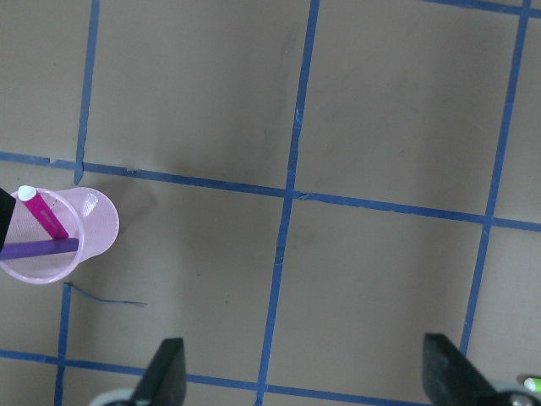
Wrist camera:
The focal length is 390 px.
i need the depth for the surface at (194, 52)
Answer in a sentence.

Its depth is about 17.5 in.

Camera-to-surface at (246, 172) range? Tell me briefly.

Close to 18.0 in.

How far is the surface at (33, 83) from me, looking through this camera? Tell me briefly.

17.7 in.

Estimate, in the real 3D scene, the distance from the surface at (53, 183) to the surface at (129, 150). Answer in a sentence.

It's about 3.9 in.

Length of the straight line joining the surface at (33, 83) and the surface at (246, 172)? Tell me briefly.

About 10.4 in apart.

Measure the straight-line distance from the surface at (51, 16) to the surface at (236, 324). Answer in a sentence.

I get 16.3 in.

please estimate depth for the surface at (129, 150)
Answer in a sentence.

The depth is 17.9 in.

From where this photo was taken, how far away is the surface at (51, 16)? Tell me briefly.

Roughly 17.4 in from the viewpoint.

